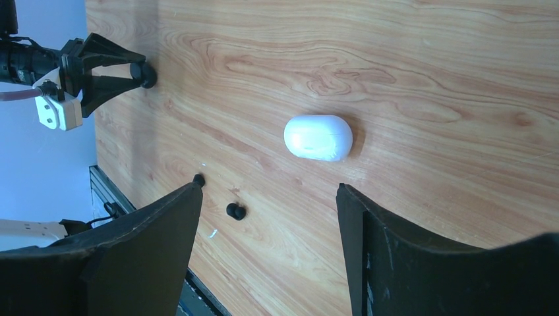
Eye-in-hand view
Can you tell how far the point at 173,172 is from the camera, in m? roughly 0.485 m
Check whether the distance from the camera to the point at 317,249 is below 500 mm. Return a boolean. true
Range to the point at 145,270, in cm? roughly 8.7 cm
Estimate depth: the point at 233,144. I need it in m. roughly 0.359 m
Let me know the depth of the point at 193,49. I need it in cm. roughly 38.7 cm
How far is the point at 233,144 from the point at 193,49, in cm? roughly 14.7 cm
